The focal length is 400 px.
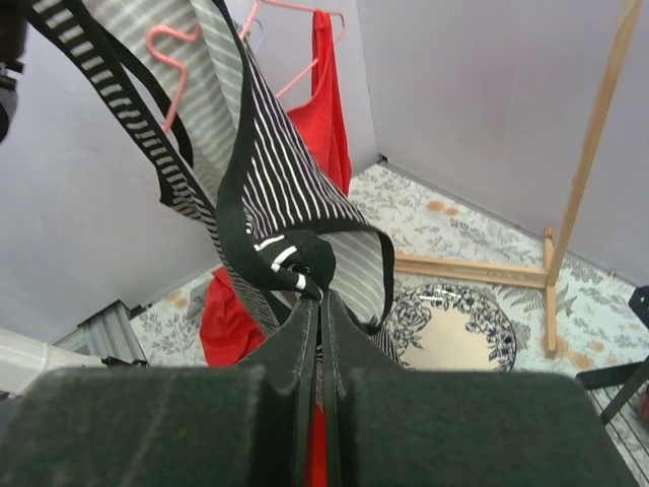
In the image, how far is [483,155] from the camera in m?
0.801

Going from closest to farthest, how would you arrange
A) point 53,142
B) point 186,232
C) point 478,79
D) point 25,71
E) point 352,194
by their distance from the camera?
point 25,71
point 53,142
point 478,79
point 186,232
point 352,194

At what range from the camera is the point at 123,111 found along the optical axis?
25.9 centimetres

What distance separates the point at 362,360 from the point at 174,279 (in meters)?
0.915

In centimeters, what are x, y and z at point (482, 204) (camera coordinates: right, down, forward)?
(34.4, -9.5, 87.0)

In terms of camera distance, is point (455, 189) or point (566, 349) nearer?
point (566, 349)

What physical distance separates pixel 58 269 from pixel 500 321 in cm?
81.0

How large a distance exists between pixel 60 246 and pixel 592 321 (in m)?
0.937

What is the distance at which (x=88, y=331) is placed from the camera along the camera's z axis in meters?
0.833

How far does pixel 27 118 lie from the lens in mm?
622

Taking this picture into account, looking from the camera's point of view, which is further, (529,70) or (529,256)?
(529,256)

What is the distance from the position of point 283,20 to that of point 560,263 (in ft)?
2.206

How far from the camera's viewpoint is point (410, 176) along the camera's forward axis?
993 mm

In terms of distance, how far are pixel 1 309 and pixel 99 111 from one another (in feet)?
1.371

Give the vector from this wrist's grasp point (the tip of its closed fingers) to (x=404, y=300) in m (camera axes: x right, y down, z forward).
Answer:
(0.141, 0.074, 0.554)

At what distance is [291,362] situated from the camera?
8.0cm

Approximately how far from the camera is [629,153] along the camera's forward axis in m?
0.576

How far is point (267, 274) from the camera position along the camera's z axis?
136 millimetres

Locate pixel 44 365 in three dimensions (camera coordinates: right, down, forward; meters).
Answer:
(-0.340, 0.143, 0.477)

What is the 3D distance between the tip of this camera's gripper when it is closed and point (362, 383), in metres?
0.110

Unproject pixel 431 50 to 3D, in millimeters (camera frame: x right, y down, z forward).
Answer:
(207, -384, 769)

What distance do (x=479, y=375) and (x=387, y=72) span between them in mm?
964

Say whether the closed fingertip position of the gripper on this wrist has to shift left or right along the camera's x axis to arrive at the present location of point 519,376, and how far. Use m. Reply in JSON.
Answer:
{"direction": "right", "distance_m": 0.018}

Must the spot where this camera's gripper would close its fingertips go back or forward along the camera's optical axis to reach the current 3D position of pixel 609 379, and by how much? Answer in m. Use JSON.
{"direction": "forward", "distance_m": 0.363}

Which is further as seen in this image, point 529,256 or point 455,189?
point 455,189

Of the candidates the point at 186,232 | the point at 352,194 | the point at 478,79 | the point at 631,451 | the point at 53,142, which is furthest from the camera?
the point at 352,194

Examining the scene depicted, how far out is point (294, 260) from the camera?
140 millimetres
